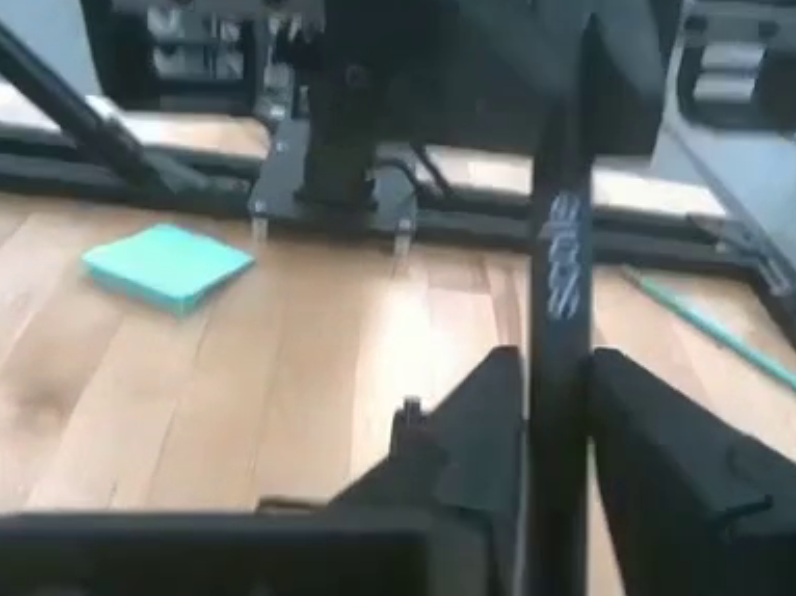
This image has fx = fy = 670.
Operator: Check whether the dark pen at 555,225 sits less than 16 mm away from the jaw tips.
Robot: No
